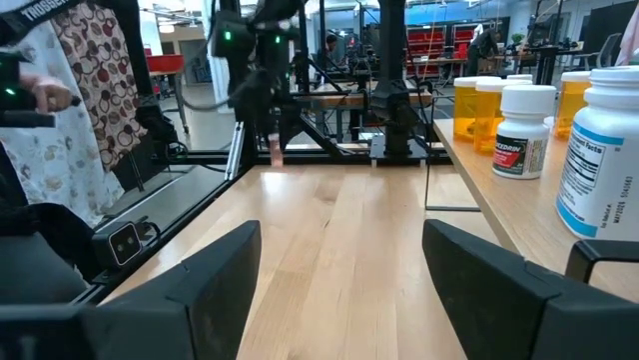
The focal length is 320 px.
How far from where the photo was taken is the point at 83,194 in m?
2.391

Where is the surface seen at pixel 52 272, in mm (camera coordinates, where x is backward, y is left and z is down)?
(-379, 317, 108)

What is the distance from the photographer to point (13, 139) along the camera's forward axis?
6.124 ft

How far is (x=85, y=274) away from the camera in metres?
0.406

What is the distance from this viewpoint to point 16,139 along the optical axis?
6.189 feet

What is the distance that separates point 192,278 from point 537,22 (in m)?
4.228

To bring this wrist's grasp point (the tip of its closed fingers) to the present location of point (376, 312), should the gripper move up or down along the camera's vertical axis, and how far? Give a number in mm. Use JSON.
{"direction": "down", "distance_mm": 114}

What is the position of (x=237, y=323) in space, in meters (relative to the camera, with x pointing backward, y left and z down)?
(-0.081, 0.021, 0.036)

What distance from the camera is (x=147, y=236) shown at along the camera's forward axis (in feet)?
1.547

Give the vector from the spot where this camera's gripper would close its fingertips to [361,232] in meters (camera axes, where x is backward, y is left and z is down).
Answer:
(-0.369, -0.050, 0.057)

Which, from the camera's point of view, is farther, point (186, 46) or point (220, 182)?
point (186, 46)

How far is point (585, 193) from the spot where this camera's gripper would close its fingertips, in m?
0.135

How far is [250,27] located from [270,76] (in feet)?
0.278

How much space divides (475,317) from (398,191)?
1.784ft

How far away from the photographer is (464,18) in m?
3.205

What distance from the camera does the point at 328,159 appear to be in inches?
31.24

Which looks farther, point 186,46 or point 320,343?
point 186,46

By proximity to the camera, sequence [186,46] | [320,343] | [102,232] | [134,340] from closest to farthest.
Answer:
[134,340] < [320,343] < [102,232] < [186,46]

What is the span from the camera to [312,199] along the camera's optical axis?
60.0 cm

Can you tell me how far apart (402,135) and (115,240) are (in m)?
0.581

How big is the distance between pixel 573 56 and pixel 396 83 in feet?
11.966

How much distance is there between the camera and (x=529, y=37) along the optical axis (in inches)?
130.65

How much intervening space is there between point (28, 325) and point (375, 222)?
0.488m

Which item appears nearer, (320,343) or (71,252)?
(320,343)

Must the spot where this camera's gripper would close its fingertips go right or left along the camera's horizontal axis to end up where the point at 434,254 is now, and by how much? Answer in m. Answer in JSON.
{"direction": "right", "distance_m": 0.025}

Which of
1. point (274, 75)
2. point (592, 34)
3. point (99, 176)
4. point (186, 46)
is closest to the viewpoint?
point (274, 75)

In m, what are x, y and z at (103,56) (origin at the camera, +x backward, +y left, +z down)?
(-2.467, 1.674, -0.955)
